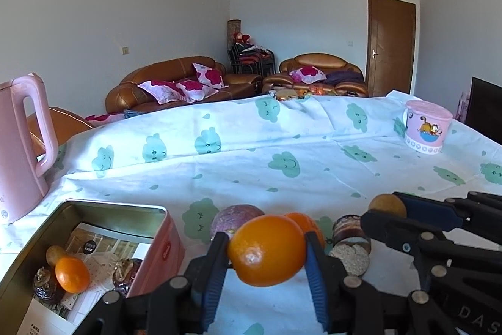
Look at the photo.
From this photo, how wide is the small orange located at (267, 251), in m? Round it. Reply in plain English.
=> It measures about 0.04 meters.
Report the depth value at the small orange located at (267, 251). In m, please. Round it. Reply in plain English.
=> The depth is 0.10 meters.
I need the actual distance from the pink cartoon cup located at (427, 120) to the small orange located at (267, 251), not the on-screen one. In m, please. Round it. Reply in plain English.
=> Looks like 0.41 meters.
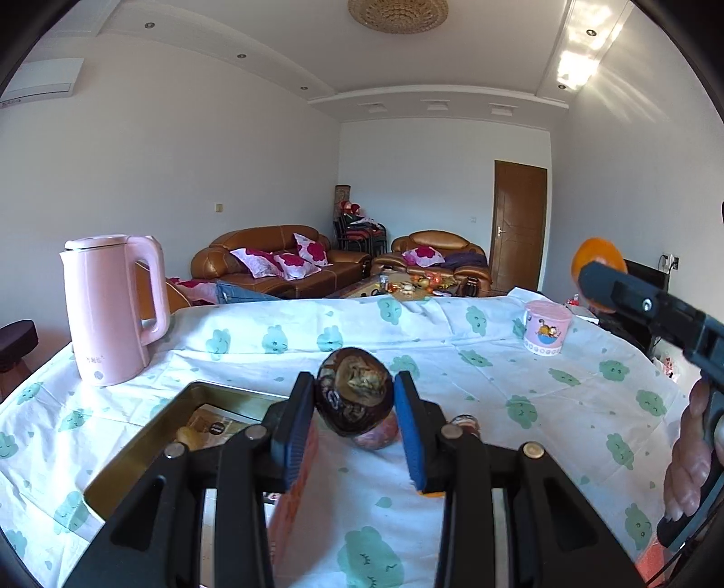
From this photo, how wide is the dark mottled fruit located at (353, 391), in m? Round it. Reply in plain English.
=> It measures about 0.04 meters.
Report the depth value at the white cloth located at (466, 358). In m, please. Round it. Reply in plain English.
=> The depth is 0.44 meters.
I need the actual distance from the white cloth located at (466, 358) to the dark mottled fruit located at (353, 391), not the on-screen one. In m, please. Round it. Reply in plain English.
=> Looks like 0.38 meters.
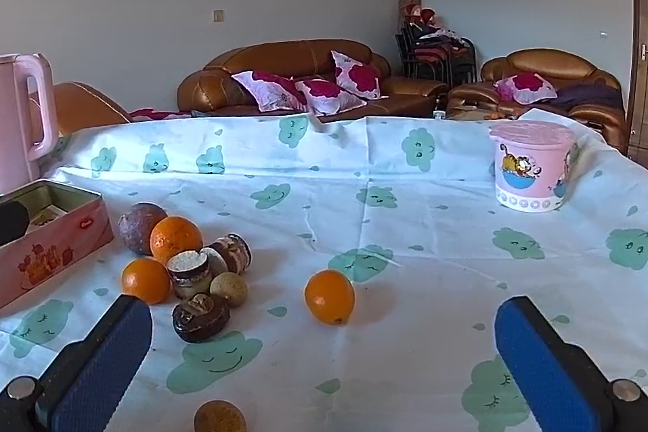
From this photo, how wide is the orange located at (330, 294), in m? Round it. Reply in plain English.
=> It measures about 0.03 meters.
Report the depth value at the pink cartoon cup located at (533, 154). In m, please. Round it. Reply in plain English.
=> The depth is 0.40 meters.
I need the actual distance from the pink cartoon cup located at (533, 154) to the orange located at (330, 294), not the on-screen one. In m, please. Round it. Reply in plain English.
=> Looks like 0.27 meters.
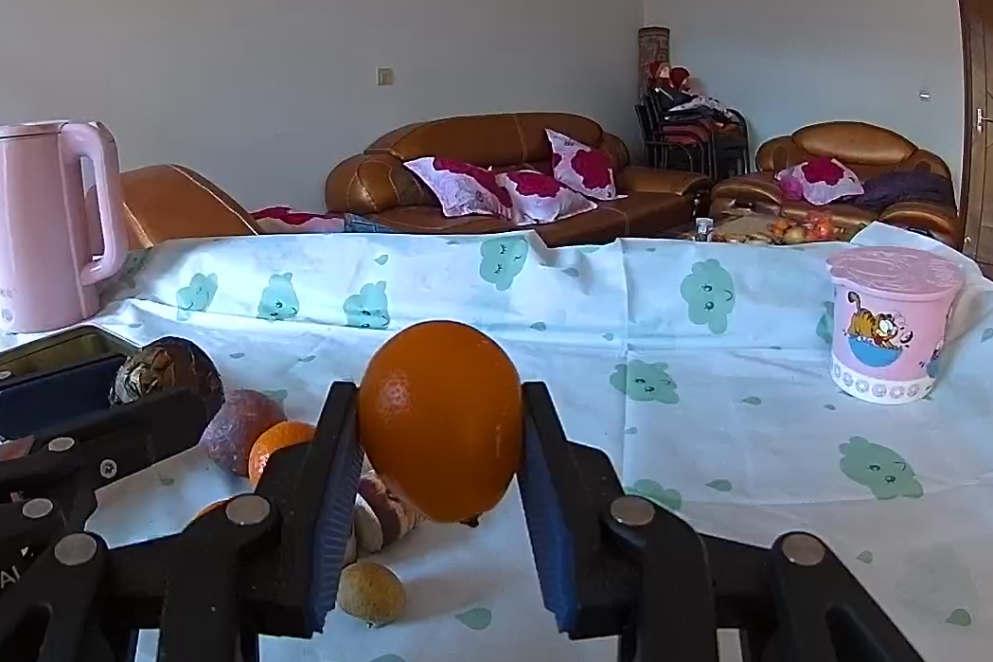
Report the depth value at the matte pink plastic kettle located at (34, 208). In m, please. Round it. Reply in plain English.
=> The depth is 0.50 meters.
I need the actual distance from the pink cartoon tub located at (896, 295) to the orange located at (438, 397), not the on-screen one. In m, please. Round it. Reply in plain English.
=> Looks like 0.33 meters.
